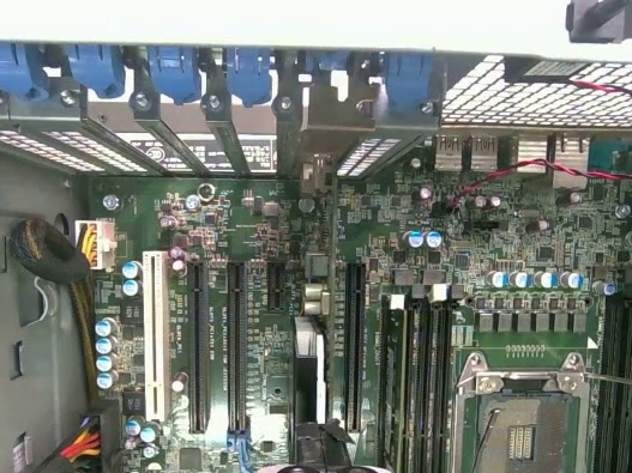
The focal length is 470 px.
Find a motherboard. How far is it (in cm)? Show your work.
Pixel: (444, 314)
Opposite edges: (97, 318), (604, 344)
Span in pixels = √((604 - 97)² + (344 - 318)²) = 508 px
Physical span ≈ 27.4 cm
Distance = focal length × physical span / span in pixels = 470 × 27.4 / 508 = 25.4 cm
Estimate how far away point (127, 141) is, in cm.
16.8
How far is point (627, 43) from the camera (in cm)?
9.7
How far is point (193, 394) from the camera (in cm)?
24.8
